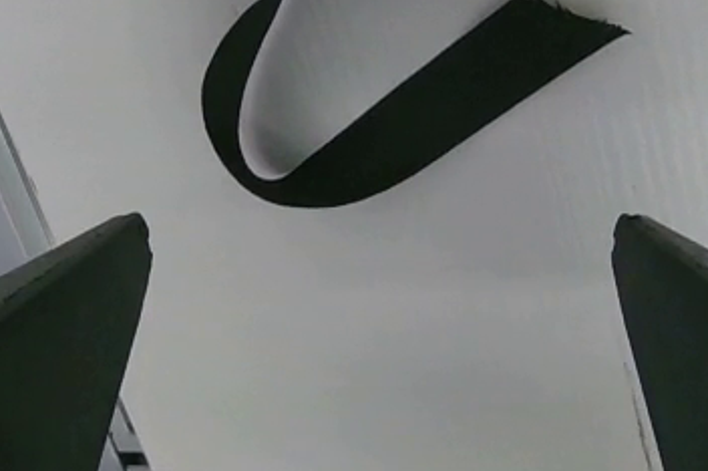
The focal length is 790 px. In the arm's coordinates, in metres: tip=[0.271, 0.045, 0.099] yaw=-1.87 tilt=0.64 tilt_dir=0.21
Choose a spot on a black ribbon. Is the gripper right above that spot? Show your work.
Black ribbon: at (532, 39)
Where the gripper would land: (485, 106)
Gap right in the picture: about 0.012 m
Gap up in the picture: about 0.021 m
Picture right, in the arm's axes = (cos(yaw), sin(yaw)) = (cos(-1.87), sin(-1.87)) = (-0.295, -0.956)
Picture up, in the arm's axes = (-sin(yaw), cos(yaw)) = (0.956, -0.295)
Move = gap right * picture right + gap up * picture up = 0.012 * (-0.295, -0.956) + 0.021 * (0.956, -0.295) = (0.017, -0.018) m
Target = tip + move = (0.271, 0.045) + (0.017, -0.018) = (0.288, 0.027) m
Length of the move = sqrt(0.017^2 + (-0.018)^2) = 0.025 m
Lined up (within 0.02 m)? 0.025 >= 0.02, so no
